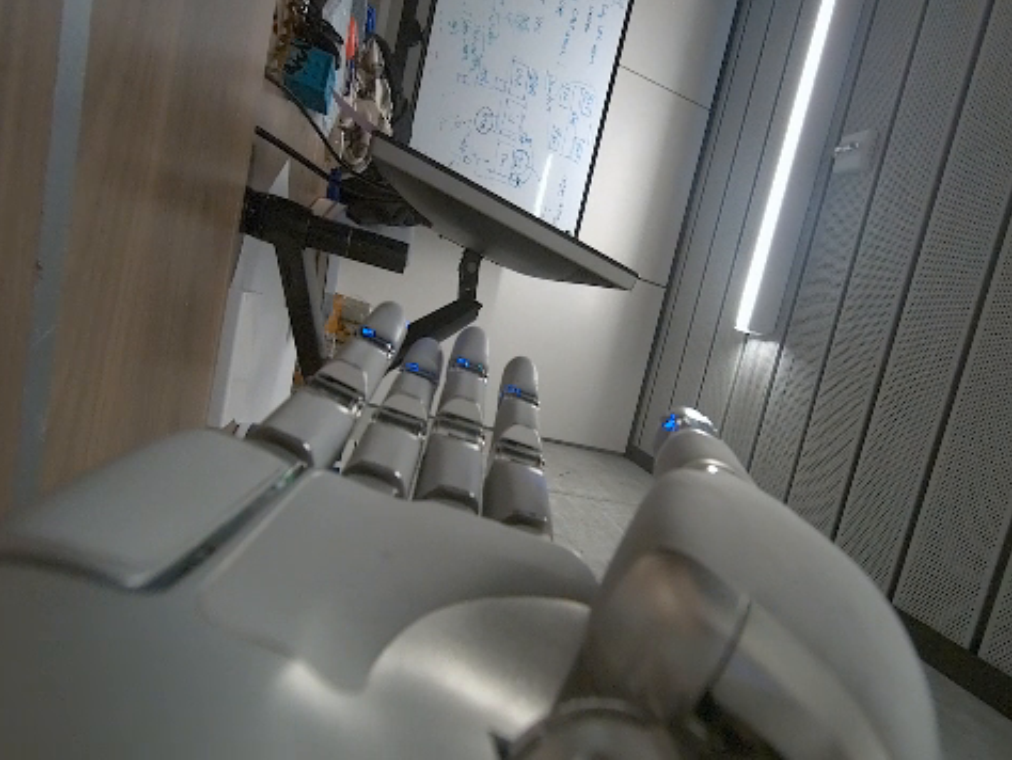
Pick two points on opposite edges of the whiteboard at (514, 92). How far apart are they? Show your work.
True size ≈ 75.7 cm
Edges: (424, 71), (603, 113)
Size in pixels = √((603 − 424)² + (113 − 71)²) = 184 px
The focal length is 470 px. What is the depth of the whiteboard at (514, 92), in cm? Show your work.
Distance = focal length × true size ÷ size in pixels = 470 × 75.7 ÷ 184 = 193.4 cm
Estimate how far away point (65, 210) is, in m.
0.22
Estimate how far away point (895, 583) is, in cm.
128.9
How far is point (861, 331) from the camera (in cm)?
151.3
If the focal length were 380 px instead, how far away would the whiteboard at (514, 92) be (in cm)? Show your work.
Distance = focal length × true size ÷ size in pixels = 380 × 75.7 ÷ 184 = 156.3 cm
